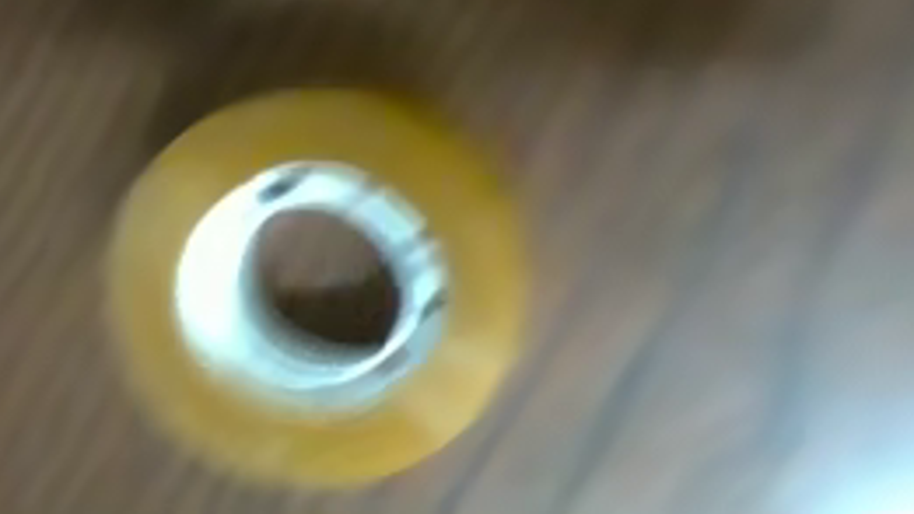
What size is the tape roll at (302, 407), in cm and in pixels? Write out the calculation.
Physical size: about 5.7 cm
Edge pixels: (110, 288), (527, 288)
Apparent size = 527 - 110 = 417 px
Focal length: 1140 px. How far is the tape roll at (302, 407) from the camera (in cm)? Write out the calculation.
Distance from the camera = focal length * physical size / apparent size = 1140 * 5.7 / 417 = 15.6 cm
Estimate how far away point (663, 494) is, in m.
0.177
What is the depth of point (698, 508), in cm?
17.7
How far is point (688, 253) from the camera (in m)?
0.169
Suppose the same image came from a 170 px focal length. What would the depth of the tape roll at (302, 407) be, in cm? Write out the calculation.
Distance from the camera = focal length * physical size / apparent size = 170 * 5.7 / 417 = 2.3 cm
